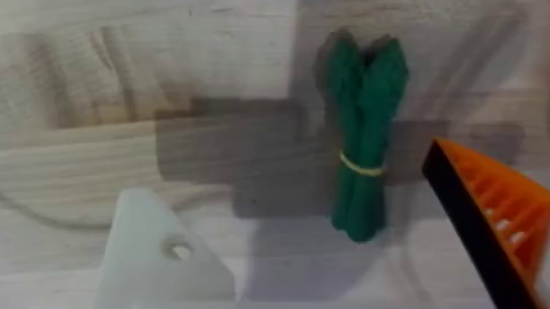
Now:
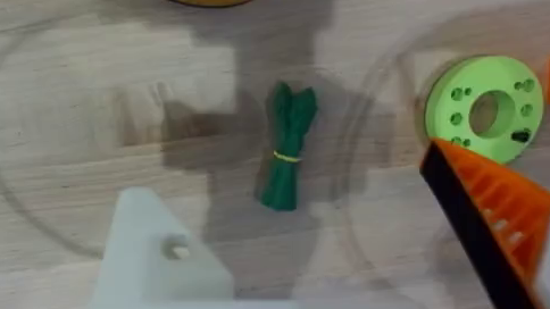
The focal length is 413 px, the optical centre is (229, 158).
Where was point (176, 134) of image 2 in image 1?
[144, 113]
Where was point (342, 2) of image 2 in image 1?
out of view
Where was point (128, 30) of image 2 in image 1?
out of view
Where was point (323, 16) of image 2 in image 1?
out of view
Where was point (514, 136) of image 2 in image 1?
out of view
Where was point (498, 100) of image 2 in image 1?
out of view
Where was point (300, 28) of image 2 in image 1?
out of view
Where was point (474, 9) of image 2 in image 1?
out of view
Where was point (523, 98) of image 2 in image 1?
out of view
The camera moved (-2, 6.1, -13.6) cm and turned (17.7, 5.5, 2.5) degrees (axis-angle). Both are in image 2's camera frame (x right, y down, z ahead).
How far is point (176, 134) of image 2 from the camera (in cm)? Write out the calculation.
In image 1: (144, 113)
Lens distortion: small
Corrected for the turn = (144, 113) rotated by (-17.7, -5.5, -2.5) degrees = (101, 247)
Shift in y = 247 - 134 = 113 px
Pixels from centre = 247 - 158 = 89 px
Depth = (focal length · move down - pixels from centre · move ahead) / shift = (413 · 6.1 - 89 · (-13.6)) / 113 = (2519.3 - (-1210.4)) / 113 = 3729.7 / 113 = 33.0 cm
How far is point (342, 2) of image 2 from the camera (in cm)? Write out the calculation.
In image 1: out of view, so can't triangulate
Estimated depth ≈ 32.8 cm
